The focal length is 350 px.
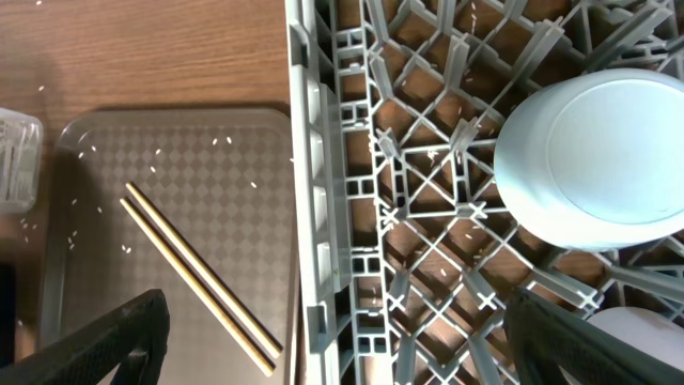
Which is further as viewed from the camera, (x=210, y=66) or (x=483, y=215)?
(x=210, y=66)

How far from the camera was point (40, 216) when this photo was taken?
1.328 ft

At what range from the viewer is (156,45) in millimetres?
381

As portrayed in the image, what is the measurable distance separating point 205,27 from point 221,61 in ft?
0.147

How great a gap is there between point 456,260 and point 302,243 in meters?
0.142

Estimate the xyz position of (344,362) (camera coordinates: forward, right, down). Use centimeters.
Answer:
(28.1, 0.5, 13.9)

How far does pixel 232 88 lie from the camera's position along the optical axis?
355mm

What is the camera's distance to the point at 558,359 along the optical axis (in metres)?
0.071

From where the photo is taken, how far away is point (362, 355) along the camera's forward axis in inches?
11.55

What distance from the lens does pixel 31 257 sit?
40.5 cm

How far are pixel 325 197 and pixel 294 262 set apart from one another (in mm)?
95

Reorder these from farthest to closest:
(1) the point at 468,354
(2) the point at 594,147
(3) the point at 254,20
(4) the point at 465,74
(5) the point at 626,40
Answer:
(3) the point at 254,20, (4) the point at 465,74, (1) the point at 468,354, (5) the point at 626,40, (2) the point at 594,147

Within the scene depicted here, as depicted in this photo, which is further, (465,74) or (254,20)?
(254,20)

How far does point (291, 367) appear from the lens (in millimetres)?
318

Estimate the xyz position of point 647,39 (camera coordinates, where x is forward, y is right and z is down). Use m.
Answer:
(0.255, 0.229, -0.112)

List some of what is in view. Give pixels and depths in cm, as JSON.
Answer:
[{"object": "white bowl", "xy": [594, 160], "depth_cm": 19.1}]

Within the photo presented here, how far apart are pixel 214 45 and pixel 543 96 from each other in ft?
1.029

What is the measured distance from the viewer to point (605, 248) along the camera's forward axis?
217 millimetres
